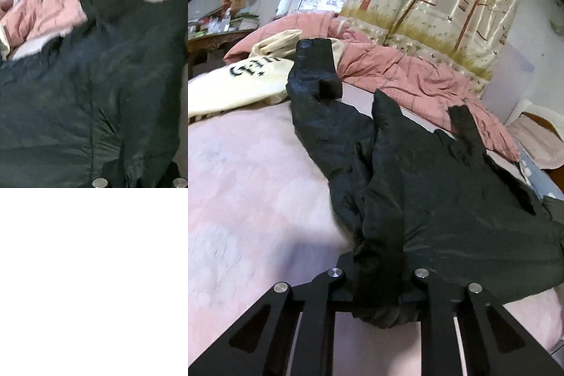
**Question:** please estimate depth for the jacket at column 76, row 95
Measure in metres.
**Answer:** 0.261m

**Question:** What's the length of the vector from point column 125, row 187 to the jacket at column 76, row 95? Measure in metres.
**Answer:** 0.188m

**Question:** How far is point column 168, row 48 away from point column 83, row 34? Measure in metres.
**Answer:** 0.263m

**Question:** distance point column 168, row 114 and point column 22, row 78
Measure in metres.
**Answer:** 0.371m

